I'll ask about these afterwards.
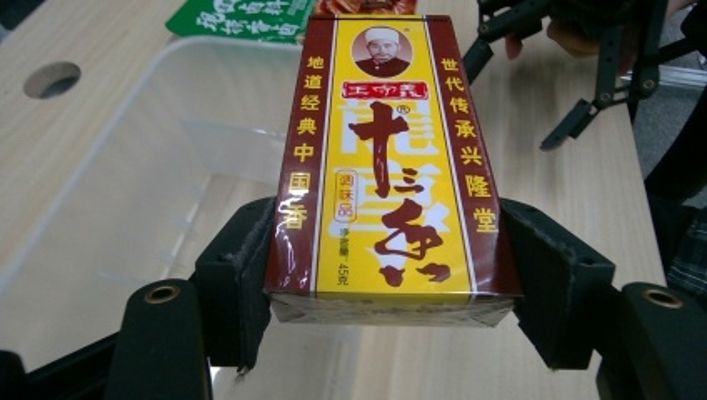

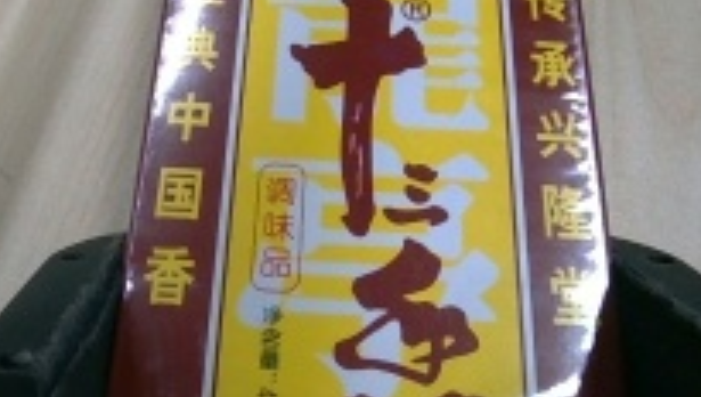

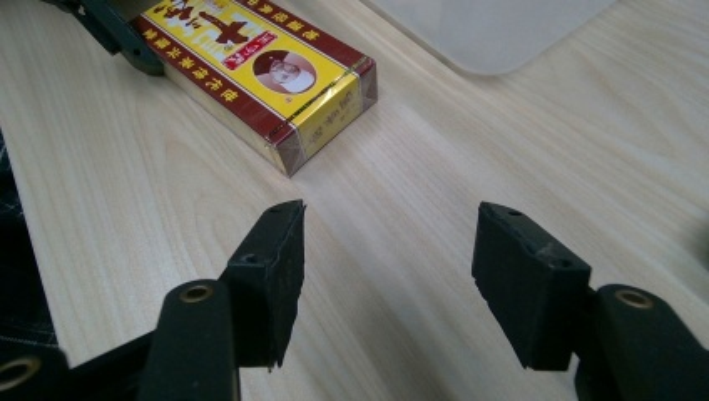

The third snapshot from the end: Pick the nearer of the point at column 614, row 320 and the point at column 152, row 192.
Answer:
The point at column 614, row 320 is nearer.
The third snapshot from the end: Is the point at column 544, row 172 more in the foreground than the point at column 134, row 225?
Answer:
no
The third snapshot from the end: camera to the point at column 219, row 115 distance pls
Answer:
Looks like 26.3 centimeters.
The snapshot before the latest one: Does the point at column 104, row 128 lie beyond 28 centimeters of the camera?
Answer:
no
